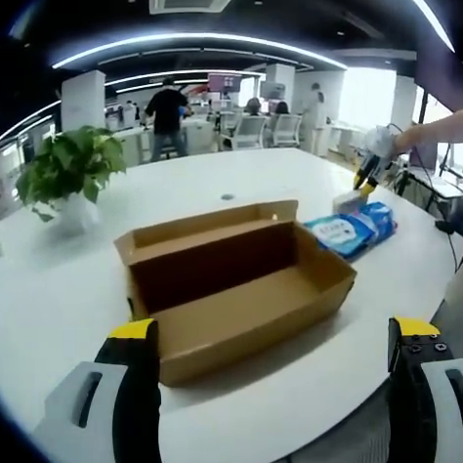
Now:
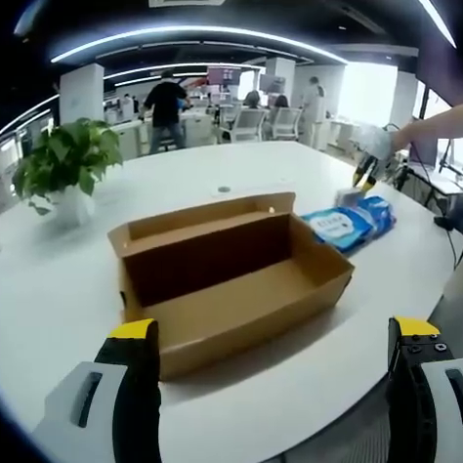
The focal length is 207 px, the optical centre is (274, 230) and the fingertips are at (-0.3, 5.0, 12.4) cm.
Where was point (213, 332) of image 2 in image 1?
[220, 338]
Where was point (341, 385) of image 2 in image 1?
[344, 389]
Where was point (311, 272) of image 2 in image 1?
[314, 278]
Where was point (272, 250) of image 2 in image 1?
[276, 257]
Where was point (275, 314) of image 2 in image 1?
[281, 319]
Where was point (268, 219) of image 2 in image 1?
[271, 226]
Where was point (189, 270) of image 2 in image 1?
[196, 277]
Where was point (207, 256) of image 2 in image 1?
[213, 263]
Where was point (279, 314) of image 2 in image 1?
[284, 319]
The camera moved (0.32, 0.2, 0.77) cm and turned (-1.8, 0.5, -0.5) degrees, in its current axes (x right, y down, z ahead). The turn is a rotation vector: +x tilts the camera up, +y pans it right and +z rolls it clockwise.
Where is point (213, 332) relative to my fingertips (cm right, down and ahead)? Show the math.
Match in image 1: (220, 338)
Lens distortion: too large to triangulate
Depth: about 25.2 cm
Right of the camera: about -8.4 cm
Down from the camera: about 14.1 cm
From the fingertips = (right, down, depth) - fingertips = (-8.4, 14.1, 25.2) - (-0.3, 5.0, 12.4) = (-8.1, 9.1, 12.8) cm
Between the fingers? no
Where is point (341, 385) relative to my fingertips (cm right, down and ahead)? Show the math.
Match in image 1: (344, 389)
Lens distortion: too large to triangulate
Depth: about 20.4 cm
Right of the camera: about 8.8 cm
Down from the camera: about 20.3 cm
From the fingertips = (right, down, depth) - fingertips = (8.8, 20.3, 20.4) - (-0.3, 5.0, 12.4) = (9.1, 15.3, 8.0) cm
Between the fingers? no
